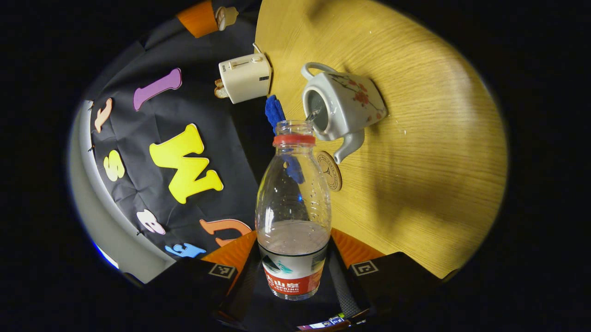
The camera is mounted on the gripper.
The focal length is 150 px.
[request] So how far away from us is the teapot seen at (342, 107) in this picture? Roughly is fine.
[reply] 4 inches
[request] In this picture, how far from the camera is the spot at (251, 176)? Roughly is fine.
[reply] 22 inches
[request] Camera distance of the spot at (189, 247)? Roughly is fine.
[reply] 23 inches
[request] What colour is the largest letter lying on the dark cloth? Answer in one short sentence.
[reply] The largest letter is yellow.
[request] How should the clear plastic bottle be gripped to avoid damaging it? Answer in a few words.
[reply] Gently, without squeezing hard
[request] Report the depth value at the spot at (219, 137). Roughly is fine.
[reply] 20 inches
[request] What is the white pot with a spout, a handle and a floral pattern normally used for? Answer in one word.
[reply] Pouring
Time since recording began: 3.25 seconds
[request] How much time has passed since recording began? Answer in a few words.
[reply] 3.25 seconds
